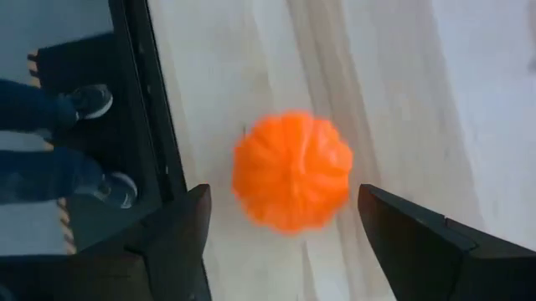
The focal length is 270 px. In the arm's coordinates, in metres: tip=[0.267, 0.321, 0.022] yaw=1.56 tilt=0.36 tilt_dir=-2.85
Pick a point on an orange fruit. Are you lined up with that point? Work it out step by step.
Orange fruit: pixel (292, 170)
Spot straight below the gripper: (293, 195)
Offset right in the image ≈ -0.001 m
Offset up in the image ≈ 0.011 m
Image right, in the arm's axes = (cos(yaw), sin(yaw)) = (cos(1.56), sin(1.56)) = (0.011, 1.000)
Image up, in the arm's axes = (-sin(yaw), cos(yaw)) = (-1.000, 0.011)
Move = offset right * image right + offset up * image up = -0.001 * (0.011, 1.000) + 0.011 * (-1.000, 0.011) = (-0.011, -0.001) m
New position = tip + move = (0.267, 0.321) + (-0.011, -0.001) = (0.256, 0.320) m
Length of the move = sqrt((-0.011)^2 + (-0.001)^2) = 0.011 m
Lined up (within 0.02 m)? 0.011 < 0.02, so yes
